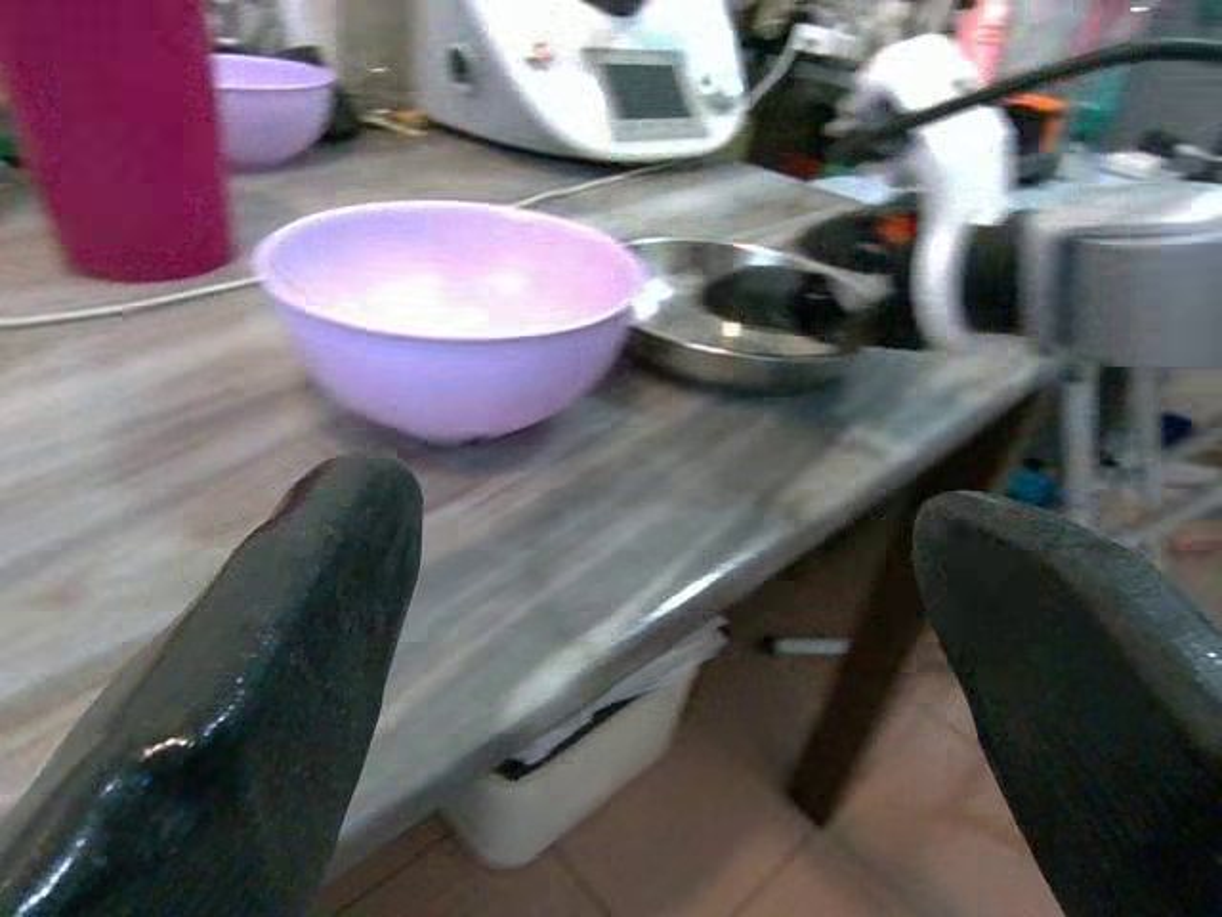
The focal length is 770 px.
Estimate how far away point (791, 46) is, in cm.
90.1
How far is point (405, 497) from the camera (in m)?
0.094
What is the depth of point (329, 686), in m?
0.070
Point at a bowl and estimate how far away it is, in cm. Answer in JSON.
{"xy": [449, 308], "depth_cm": 35.0}
